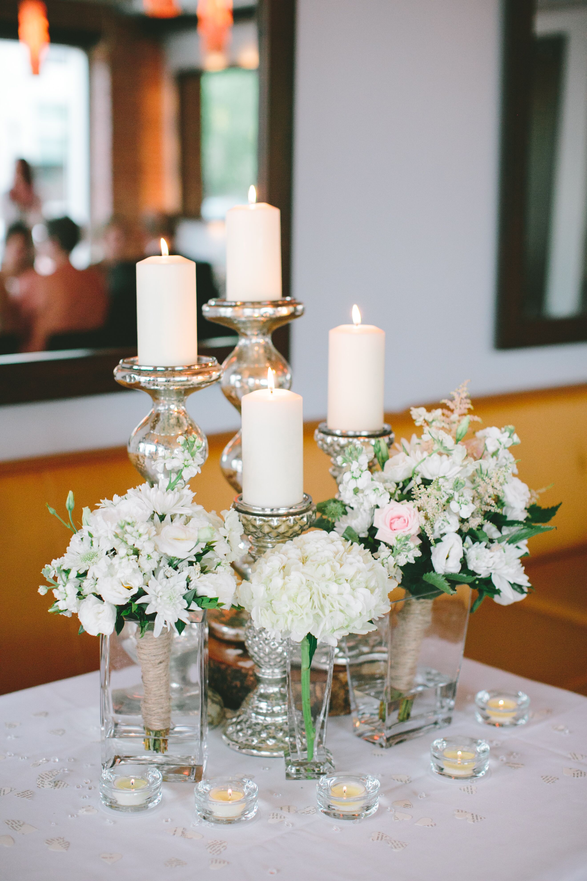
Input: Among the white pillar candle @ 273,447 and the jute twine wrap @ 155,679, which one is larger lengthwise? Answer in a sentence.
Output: Going by longest dimension, the larger of the white pillar candle @ 273,447 and the jute twine wrap @ 155,679 is the white pillar candle.
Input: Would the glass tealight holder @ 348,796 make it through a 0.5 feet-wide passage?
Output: Yep.
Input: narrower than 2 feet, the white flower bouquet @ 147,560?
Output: Yep.
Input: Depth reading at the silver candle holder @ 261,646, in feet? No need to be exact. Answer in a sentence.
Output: The camera sees the silver candle holder @ 261,646 at a depth of 5 feet.
